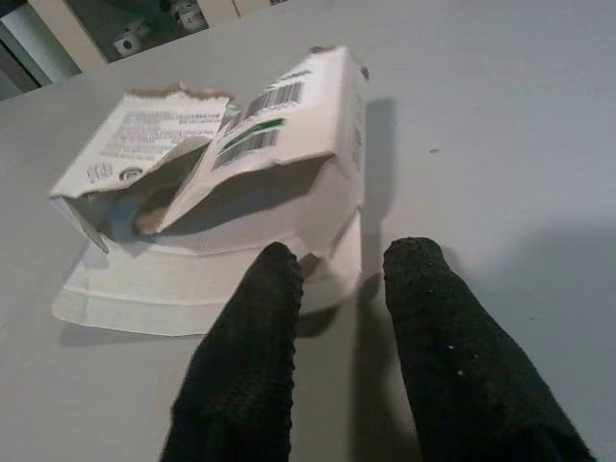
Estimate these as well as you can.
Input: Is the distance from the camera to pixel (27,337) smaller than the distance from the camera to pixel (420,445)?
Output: No.
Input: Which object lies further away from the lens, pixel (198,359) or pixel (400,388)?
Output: Pixel (400,388).
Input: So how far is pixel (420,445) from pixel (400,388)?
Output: 1.8 cm.
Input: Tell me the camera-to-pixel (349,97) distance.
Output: 13.7 cm.
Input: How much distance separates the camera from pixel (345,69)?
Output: 14.3 cm.
